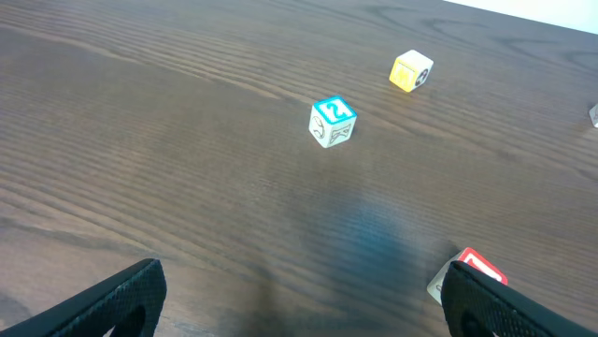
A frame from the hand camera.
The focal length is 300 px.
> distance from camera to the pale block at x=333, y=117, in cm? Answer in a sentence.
The pale block at x=333, y=117 appears at a camera distance of 25.8 centimeters.
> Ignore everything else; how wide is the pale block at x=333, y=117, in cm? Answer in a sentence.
The pale block at x=333, y=117 is roughly 4.0 centimeters across.
